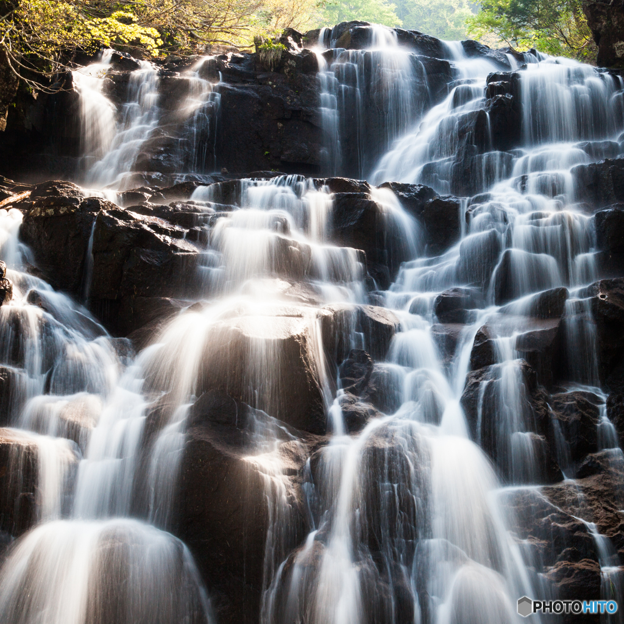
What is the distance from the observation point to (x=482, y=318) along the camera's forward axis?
7.46m

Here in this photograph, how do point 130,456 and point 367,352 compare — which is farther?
point 367,352

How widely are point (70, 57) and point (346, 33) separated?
9761 millimetres

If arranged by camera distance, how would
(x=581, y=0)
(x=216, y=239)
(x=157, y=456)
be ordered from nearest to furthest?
(x=157, y=456) < (x=216, y=239) < (x=581, y=0)

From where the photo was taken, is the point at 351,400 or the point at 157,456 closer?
the point at 157,456

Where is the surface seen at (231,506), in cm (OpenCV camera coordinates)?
(-73, 178, 456)

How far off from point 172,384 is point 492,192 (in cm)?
805

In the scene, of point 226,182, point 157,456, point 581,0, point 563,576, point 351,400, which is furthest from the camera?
point 581,0

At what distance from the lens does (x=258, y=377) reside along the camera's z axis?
5.66 metres

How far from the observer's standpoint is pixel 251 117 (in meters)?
14.7

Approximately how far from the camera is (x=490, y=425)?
5480 mm

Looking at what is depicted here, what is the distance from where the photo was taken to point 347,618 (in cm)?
402

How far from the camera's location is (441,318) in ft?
25.5

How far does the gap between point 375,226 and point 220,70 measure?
368 inches

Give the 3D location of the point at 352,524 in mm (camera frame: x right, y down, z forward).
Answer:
(375, 1963, 4605)

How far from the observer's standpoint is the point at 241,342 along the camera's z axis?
18.8 ft

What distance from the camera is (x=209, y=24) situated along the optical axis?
13.3 metres

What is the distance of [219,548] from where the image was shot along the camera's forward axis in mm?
4508

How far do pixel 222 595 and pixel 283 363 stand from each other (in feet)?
7.76

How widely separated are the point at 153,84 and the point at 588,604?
1553 centimetres

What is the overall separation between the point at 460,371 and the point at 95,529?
15.0 ft

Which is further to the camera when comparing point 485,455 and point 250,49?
point 250,49

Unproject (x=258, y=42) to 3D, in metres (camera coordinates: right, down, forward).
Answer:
(-1.70, -8.59, 15.88)
